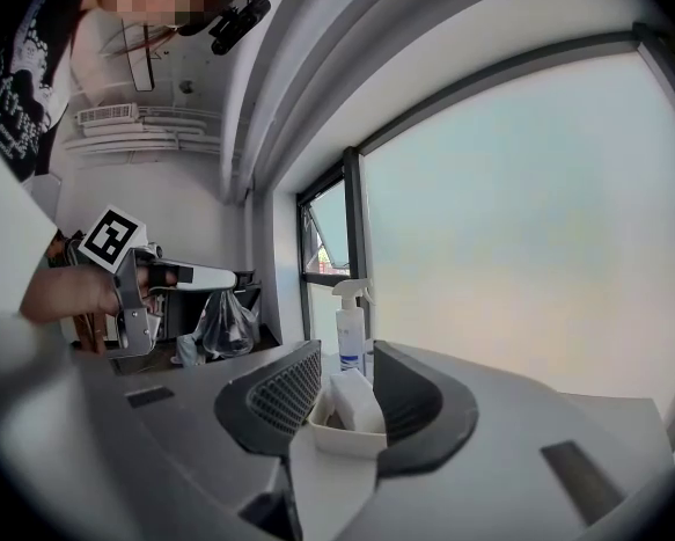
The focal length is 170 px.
pixel x=303, y=312 to pixel x=425, y=271 depth separation: 109 centimetres
Distance (pixel x=261, y=132, pixel x=373, y=221): 98 centimetres
pixel x=382, y=278 camera distance: 100 centimetres
pixel x=261, y=132 depth estimate: 94 centimetres
farther of pixel x=373, y=221 and pixel x=337, y=116: pixel x=373, y=221
pixel x=349, y=418 camera depth: 20 centimetres
